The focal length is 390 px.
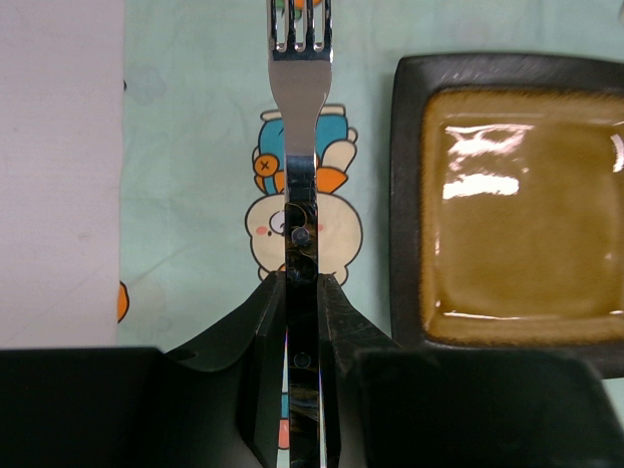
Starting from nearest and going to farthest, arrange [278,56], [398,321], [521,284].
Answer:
[278,56] < [398,321] < [521,284]

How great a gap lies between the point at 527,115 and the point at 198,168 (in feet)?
0.69

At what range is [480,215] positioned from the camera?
0.819ft

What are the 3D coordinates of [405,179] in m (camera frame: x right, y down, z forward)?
(0.055, -0.032, 0.231)

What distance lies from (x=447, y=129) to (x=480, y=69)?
38mm

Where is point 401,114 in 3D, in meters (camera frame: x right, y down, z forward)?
(0.053, -0.070, 0.230)

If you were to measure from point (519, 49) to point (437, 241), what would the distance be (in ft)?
0.46

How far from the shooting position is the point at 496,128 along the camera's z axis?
0.25 meters

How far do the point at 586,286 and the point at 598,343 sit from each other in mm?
36

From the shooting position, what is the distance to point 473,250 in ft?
0.82

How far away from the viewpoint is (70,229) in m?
0.24

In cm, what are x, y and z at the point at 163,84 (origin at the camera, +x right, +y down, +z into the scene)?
(-9.2, -9.2, 24.3)

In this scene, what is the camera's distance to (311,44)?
14.1 centimetres

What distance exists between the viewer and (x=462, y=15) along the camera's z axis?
0.26m

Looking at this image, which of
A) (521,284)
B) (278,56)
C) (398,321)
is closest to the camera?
(278,56)

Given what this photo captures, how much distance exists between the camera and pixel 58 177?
239mm

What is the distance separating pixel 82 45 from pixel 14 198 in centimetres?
10.2

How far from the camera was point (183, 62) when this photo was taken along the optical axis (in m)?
0.24

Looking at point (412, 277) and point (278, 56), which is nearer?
point (278, 56)

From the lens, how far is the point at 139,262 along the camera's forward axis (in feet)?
0.79

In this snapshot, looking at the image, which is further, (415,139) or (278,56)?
(415,139)
